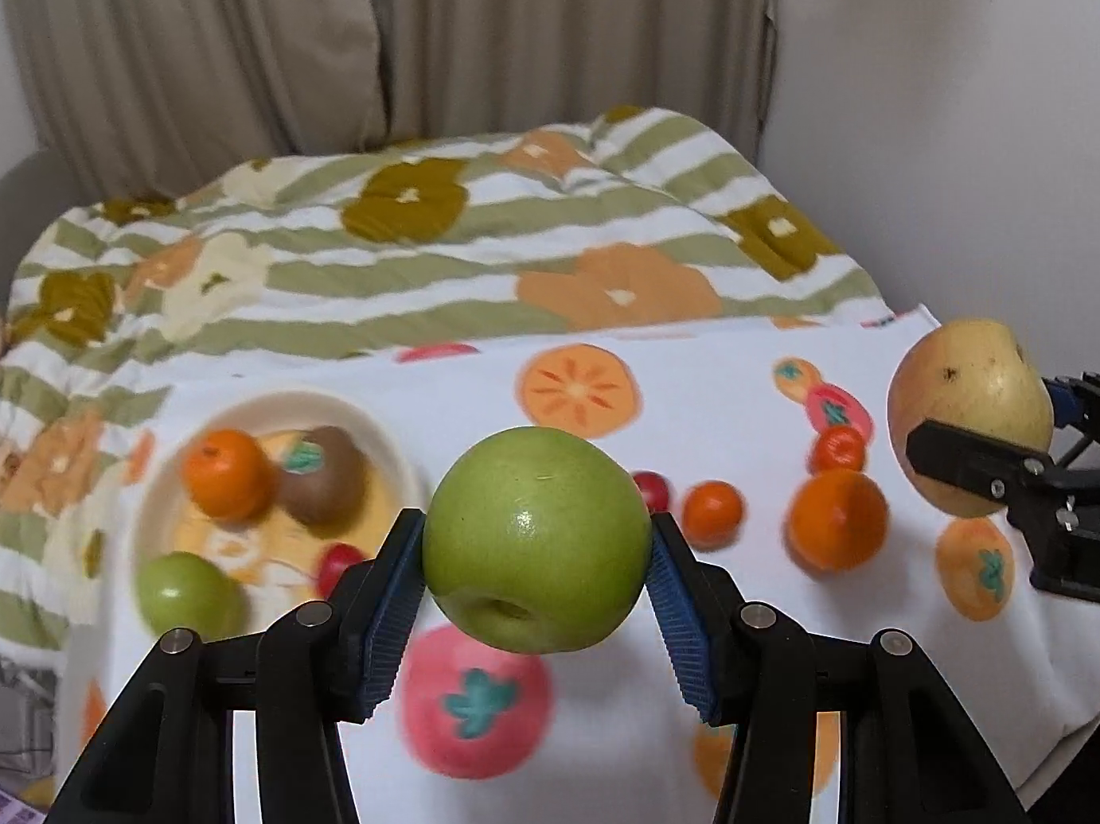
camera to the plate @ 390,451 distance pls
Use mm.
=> 266
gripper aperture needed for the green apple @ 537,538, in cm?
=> 4.9
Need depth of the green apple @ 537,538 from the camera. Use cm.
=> 8.8
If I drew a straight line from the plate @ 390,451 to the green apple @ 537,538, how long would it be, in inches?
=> 7.7
